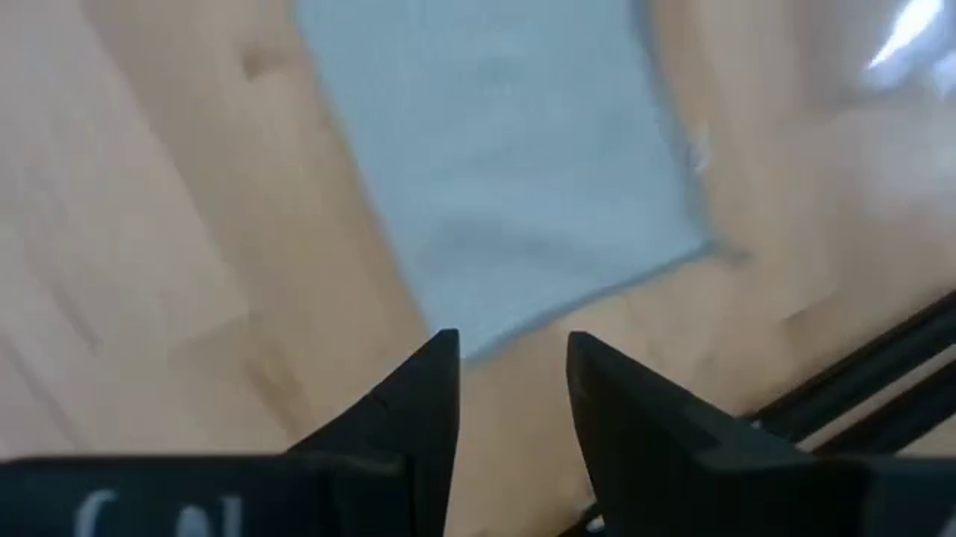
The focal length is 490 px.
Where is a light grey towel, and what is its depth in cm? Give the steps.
Location: (510, 126)
Opposite edges: (367, 187), (653, 64)
Span in the image = √((653 - 367)² + (187 - 64)²) = 311 px
Actual span ≈ 16.8 cm
Distance from the camera = focal length × actual span / span in the image = 490 × 16.8 / 311 = 26.5 cm
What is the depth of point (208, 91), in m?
0.214
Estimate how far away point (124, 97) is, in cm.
20.7
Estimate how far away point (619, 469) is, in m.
0.080
